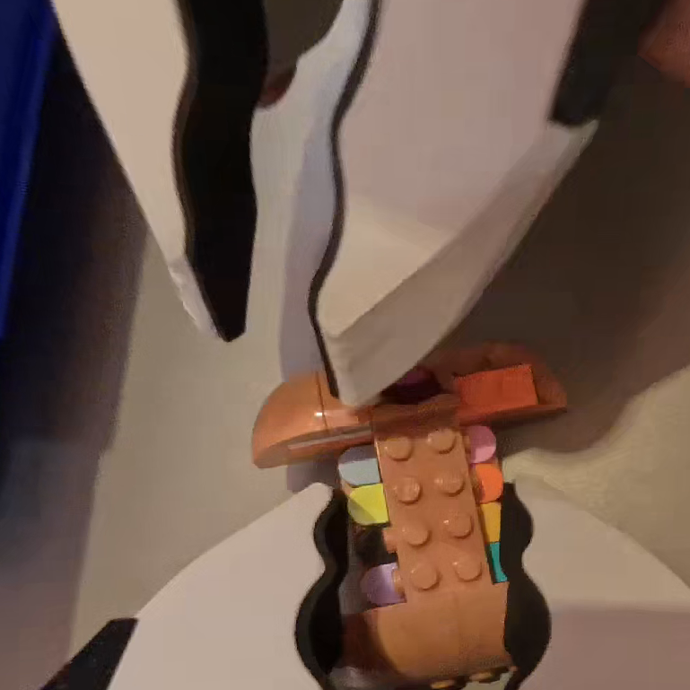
(1) Find the depth of the small brown brick model near column 435, row 521. Answer in inches. Tell me briefly.
Solution: That's 5.0 inches.
(2) Give the depth of the surface at column 2, row 255 relative to the camera. Answer in inches. Tell me briefly.
Solution: Approximately 6.3 inches.
(3) Does the surface at column 607, row 263 fall at a range of less than 3 inches from the camera?
Solution: No.
